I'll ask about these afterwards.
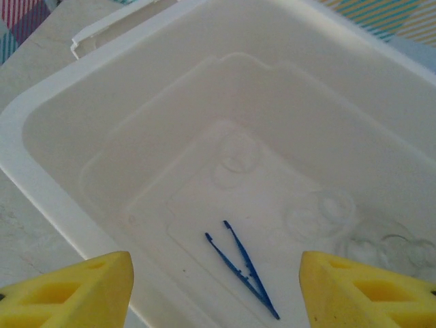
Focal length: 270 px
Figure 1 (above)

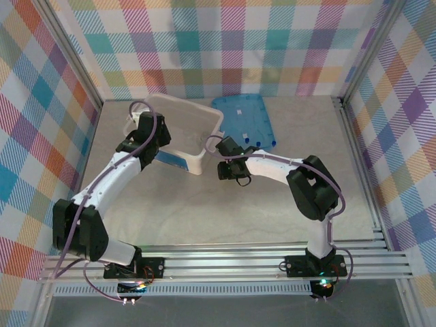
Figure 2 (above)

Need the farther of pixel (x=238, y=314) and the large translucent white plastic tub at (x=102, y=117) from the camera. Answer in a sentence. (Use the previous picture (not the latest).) The more distant is pixel (x=238, y=314).
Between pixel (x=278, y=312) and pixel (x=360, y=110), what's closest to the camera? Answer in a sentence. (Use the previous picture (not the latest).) Pixel (x=360, y=110) is closer to the camera.
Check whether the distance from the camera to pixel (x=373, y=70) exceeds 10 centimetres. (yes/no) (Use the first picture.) Yes.
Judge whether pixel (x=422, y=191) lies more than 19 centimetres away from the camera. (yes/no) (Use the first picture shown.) Yes.
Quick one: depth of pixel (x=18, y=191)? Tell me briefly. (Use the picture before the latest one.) Around 28.5 centimetres.
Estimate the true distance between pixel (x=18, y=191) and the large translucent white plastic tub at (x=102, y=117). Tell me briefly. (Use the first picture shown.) Roughly 18.3 centimetres.
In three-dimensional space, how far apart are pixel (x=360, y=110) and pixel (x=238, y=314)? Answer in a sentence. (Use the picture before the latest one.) That's roughly 22.2 centimetres.
